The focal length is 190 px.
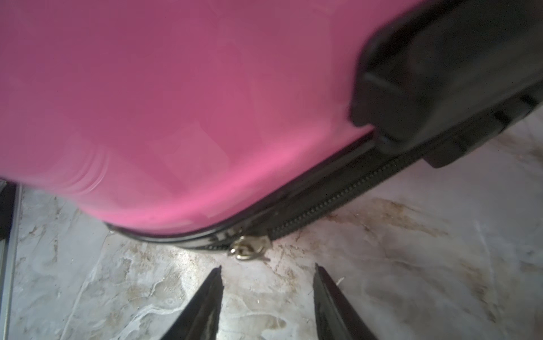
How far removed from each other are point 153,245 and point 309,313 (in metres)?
0.168

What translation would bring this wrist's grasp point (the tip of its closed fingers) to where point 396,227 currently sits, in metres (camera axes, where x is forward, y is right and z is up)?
(0.064, 0.107, 0.005)

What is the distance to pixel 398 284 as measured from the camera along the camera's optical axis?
0.143 meters

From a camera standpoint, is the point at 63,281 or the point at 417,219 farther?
the point at 63,281

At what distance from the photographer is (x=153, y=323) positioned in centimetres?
17.3

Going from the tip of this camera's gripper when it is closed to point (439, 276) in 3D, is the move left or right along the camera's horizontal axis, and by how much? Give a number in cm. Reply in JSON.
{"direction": "right", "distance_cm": 12.5}

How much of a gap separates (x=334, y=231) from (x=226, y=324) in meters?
0.118

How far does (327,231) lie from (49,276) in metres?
0.322

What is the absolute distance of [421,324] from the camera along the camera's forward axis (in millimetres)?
132

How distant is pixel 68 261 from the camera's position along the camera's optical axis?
22.5 centimetres

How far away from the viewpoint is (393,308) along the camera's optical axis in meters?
0.138

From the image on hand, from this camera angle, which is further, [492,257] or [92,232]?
[92,232]

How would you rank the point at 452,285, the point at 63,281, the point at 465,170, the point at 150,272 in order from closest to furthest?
the point at 452,285, the point at 465,170, the point at 150,272, the point at 63,281

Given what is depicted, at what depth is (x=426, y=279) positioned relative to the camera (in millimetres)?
141

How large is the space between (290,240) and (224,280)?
0.224ft

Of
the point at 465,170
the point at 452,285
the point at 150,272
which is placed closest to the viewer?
the point at 452,285

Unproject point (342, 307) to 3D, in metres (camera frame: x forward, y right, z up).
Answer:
(0.068, 0.027, -0.047)

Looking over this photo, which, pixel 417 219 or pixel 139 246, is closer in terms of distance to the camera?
pixel 417 219

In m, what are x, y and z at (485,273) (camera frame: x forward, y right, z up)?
(0.134, 0.154, -0.069)

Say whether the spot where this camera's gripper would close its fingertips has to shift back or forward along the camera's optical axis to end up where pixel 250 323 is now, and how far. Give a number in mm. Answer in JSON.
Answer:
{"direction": "forward", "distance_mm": 60}

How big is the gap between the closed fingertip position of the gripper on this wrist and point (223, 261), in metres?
0.101

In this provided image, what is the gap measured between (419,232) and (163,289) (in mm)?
234

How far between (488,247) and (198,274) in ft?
0.773

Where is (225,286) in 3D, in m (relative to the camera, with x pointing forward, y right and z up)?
(0.171, -0.038, -0.098)

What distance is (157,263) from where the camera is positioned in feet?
0.645

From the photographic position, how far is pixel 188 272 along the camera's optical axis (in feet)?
0.606

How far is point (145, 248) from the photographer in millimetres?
207
